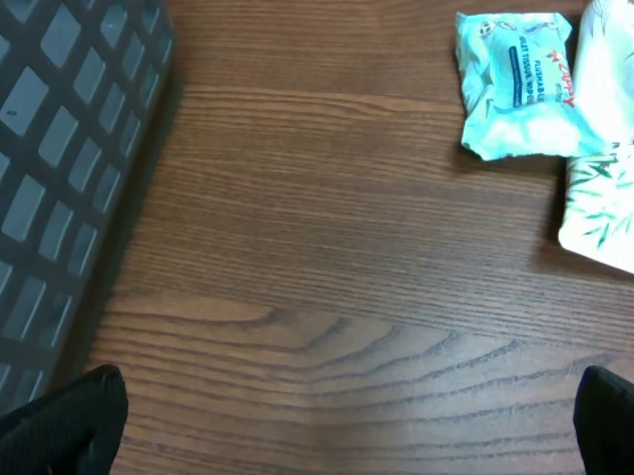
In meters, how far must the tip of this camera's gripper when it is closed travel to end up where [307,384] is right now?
0.145

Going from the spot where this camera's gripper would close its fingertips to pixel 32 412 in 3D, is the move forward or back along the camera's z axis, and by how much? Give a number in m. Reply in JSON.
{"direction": "back", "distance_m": 0.021}

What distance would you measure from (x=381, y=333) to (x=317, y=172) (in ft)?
0.373

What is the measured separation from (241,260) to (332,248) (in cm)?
5.7

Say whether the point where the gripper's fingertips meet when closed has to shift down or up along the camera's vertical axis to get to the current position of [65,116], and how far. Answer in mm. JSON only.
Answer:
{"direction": "up", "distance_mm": 88}

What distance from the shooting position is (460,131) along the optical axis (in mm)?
282

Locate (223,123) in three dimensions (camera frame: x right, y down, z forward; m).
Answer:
(-0.067, -0.082, 0.315)

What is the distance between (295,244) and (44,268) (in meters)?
0.128

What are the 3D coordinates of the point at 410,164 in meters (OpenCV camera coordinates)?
(0.061, -0.048, 0.277)

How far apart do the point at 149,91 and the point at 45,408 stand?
9.06 inches

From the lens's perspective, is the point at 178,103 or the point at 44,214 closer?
the point at 44,214

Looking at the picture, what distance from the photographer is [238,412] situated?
232 millimetres

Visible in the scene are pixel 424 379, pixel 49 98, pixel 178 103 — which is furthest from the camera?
pixel 178 103

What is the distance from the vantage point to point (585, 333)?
219 mm

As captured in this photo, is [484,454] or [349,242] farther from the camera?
[349,242]

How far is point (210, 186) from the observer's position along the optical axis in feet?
0.962

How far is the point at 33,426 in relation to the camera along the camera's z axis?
0.072m

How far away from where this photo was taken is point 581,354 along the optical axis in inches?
8.47

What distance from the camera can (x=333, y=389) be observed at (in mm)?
228

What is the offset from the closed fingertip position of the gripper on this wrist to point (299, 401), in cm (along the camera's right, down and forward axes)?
(-1.5, 5.4, 13.4)

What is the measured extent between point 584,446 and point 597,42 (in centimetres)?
27.1

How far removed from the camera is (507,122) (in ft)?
0.803

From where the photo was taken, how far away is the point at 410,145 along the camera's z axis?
0.283 meters

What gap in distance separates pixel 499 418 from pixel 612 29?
0.244 meters

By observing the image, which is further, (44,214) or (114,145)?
(114,145)

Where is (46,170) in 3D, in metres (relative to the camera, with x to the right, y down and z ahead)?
(-0.117, -0.029, 0.192)

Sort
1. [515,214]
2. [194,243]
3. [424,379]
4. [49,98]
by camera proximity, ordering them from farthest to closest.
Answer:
1. [194,243]
2. [515,214]
3. [424,379]
4. [49,98]
